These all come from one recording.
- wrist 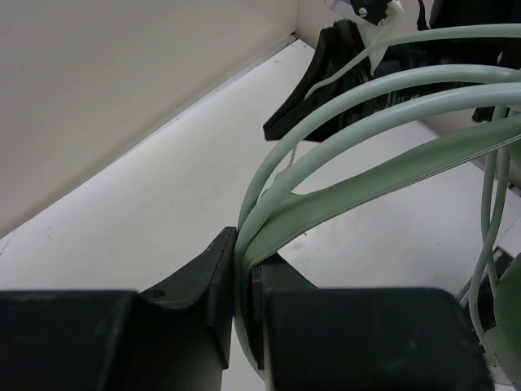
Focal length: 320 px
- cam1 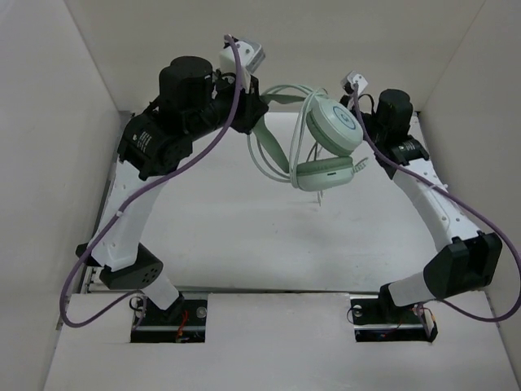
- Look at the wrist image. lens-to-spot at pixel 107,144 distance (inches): 27.4
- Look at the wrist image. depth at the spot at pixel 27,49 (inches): 18.3
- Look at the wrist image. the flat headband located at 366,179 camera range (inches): 3.9
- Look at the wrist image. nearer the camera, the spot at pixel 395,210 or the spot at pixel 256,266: spot at pixel 256,266
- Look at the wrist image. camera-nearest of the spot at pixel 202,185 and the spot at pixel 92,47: spot at pixel 92,47
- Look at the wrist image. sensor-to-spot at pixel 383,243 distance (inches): 25.4
